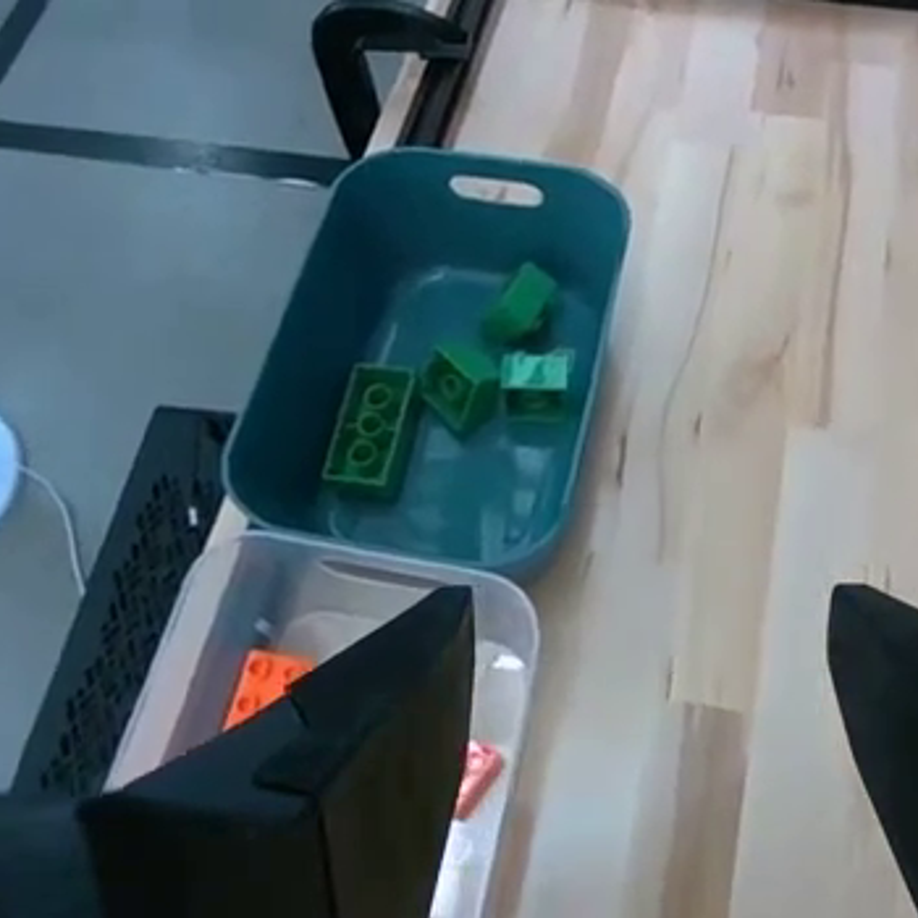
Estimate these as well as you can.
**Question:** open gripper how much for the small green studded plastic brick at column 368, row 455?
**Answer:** 39mm

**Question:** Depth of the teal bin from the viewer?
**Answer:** 457mm

